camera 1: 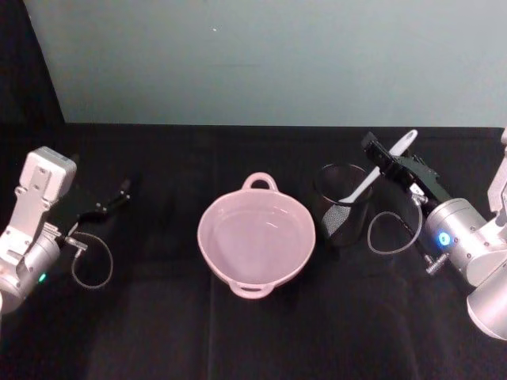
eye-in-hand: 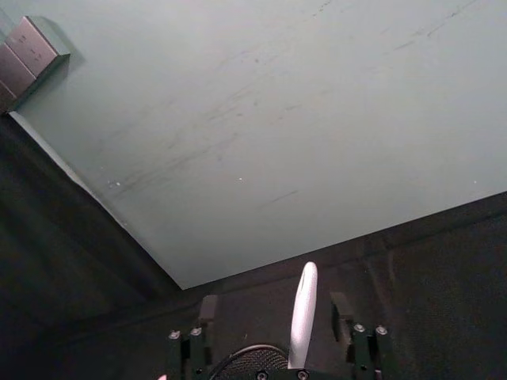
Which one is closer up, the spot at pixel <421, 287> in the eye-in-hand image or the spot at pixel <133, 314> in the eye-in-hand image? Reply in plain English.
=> It looks like the spot at pixel <421, 287> in the eye-in-hand image is nearer.
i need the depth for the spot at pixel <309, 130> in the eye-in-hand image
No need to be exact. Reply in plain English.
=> I'd say 680 millimeters.
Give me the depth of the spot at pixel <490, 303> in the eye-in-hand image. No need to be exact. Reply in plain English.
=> Roughly 268 millimeters from the viewpoint.
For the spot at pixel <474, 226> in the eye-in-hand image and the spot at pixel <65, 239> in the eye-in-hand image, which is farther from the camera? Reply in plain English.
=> That would be the spot at pixel <65, 239> in the eye-in-hand image.
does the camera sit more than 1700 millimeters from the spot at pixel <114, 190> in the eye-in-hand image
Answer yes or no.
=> no
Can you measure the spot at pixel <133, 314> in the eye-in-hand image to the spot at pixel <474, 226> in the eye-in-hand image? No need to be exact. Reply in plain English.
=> Straight line: 570 millimeters.
